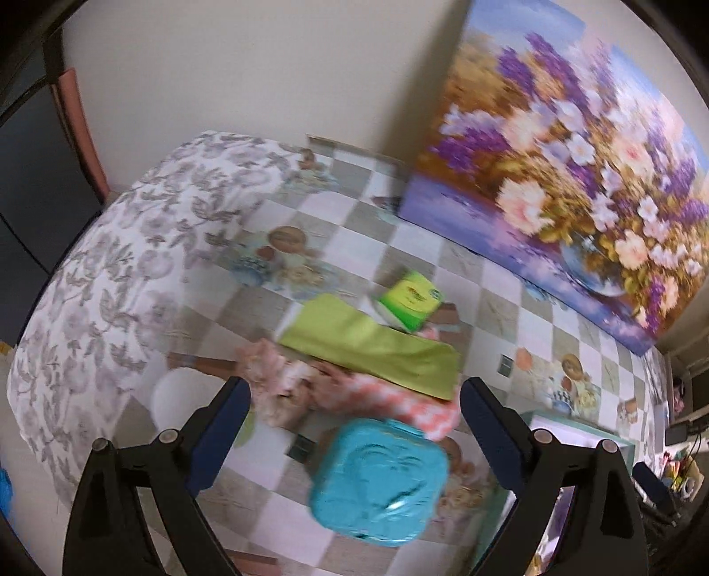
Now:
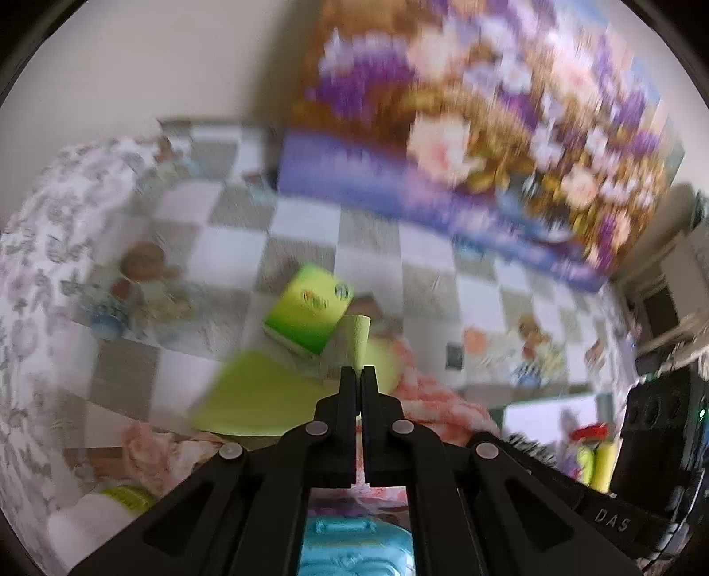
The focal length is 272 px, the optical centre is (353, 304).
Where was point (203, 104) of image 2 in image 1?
[343, 132]
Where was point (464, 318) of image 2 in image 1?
[519, 340]
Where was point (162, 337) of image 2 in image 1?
[296, 294]
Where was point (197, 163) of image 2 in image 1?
[336, 178]
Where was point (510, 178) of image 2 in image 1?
[573, 235]
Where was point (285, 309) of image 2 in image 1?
[394, 294]
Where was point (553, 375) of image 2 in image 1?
[585, 410]
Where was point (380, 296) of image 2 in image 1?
[461, 307]
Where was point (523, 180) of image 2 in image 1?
[583, 238]
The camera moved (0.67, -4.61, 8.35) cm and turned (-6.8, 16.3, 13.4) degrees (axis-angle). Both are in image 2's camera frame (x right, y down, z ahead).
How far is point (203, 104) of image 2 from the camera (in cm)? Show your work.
Match in image 1: (343, 132)
Lens distortion: too large to triangulate
Estimated depth ≈ 24.7 cm
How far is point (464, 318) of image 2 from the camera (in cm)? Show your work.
Match in image 1: (519, 340)
Lens distortion: too large to triangulate
Estimated depth ≈ 26.2 cm
